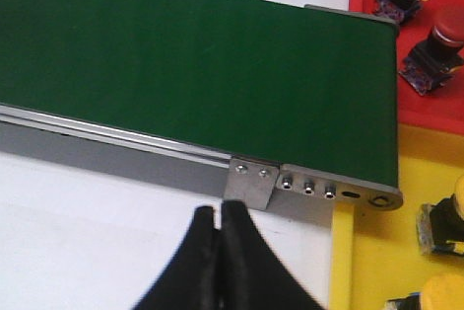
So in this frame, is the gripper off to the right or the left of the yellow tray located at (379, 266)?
Left.
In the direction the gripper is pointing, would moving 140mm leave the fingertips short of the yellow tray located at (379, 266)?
Yep.
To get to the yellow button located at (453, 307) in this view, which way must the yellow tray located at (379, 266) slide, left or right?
Right.
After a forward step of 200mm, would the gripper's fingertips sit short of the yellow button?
Nope.
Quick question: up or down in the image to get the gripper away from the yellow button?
Up.
